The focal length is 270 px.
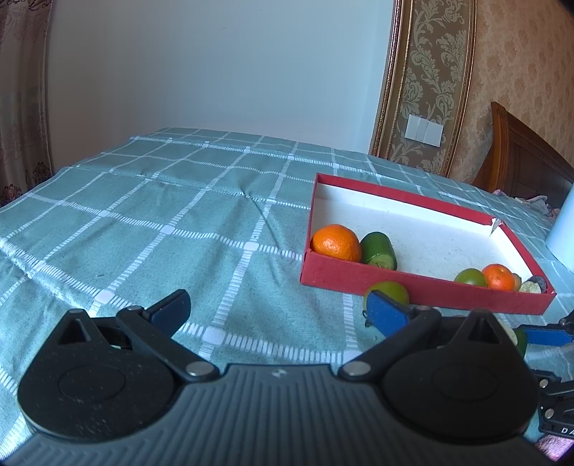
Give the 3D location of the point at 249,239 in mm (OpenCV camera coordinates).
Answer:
(-28, 12, 258)

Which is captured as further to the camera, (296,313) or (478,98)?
(478,98)

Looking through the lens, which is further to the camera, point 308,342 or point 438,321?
point 308,342

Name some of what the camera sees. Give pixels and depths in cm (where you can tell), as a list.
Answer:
- red box (423,292): 19.2 cm
- green tomato (389,290)

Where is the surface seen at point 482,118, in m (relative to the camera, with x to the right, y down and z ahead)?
(0.924, -0.491, 0.873)

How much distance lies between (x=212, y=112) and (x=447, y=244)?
30.50 inches

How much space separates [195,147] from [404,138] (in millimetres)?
712

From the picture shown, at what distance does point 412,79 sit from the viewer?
0.729m

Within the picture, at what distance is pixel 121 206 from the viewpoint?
0.278 meters

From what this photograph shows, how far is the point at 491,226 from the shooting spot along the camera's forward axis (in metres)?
0.333

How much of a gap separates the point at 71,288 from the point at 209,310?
4.57 inches

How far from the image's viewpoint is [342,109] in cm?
81.2

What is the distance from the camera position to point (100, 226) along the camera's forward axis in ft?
0.778

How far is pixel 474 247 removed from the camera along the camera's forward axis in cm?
30.3

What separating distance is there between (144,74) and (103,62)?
17.8 cm

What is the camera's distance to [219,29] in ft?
2.181

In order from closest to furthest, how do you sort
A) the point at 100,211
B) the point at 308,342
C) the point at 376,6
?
the point at 308,342 < the point at 100,211 < the point at 376,6

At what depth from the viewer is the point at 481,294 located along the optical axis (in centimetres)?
18.2
